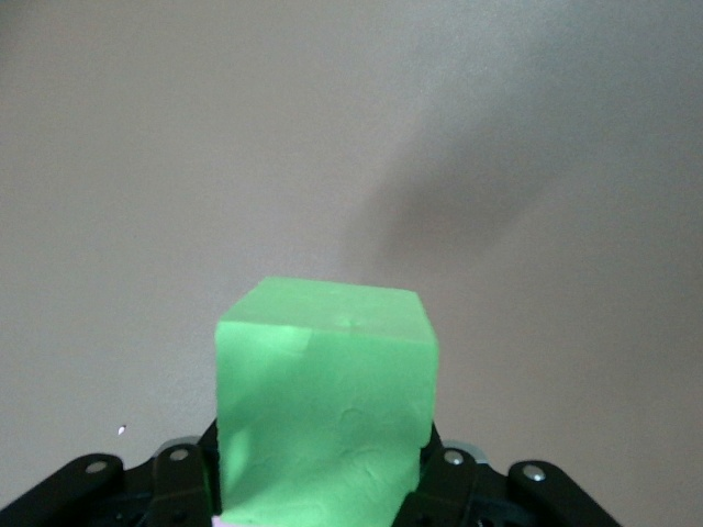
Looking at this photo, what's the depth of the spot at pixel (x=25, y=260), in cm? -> Somewhere near 32.2 centimetres.
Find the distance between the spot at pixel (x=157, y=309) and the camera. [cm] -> Maybe 31.9 centimetres.
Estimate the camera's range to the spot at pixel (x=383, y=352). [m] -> 0.113 metres from the camera.
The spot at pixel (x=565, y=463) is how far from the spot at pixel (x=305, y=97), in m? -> I'd say 0.321 metres.
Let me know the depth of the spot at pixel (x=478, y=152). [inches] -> I'd estimate 11.1 inches.
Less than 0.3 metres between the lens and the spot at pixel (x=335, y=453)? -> yes
